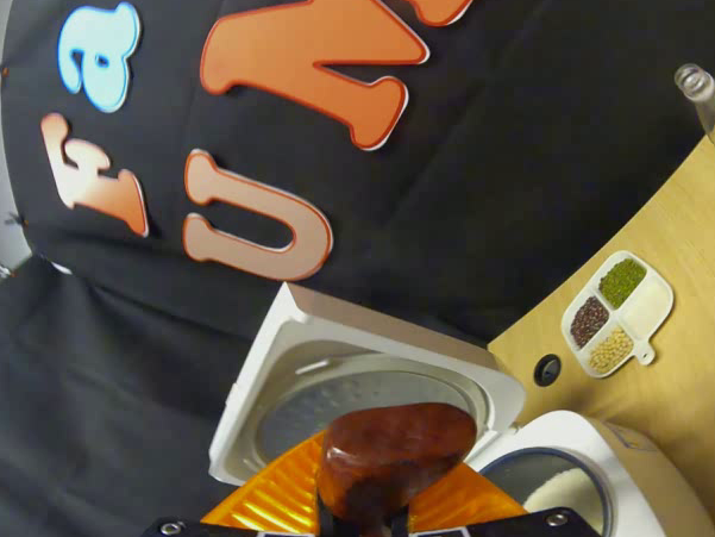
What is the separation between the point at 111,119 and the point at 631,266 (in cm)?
83.0

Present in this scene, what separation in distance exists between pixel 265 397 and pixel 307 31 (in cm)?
44.8

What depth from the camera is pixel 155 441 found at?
0.666 m

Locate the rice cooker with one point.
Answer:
[601, 500]

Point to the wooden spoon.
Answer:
(393,453)

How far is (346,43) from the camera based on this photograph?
1.272 feet

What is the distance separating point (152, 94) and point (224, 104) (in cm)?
12.9

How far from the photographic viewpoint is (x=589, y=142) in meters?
0.412

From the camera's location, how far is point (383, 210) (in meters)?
0.570

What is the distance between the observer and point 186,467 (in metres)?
0.658

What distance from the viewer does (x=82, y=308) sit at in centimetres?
72.6

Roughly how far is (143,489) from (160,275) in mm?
528

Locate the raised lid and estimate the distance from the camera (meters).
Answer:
(352, 381), 0.229 meters

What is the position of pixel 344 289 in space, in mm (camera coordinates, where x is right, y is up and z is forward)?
(-24, -44, 692)

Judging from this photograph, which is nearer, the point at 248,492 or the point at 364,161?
the point at 248,492

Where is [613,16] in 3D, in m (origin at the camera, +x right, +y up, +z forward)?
(0.306, 0.334, 0.276)

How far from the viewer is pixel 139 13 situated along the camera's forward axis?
365mm

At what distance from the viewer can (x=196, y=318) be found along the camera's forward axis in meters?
0.724

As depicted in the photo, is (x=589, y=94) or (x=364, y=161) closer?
(x=589, y=94)

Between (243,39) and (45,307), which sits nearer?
(243,39)
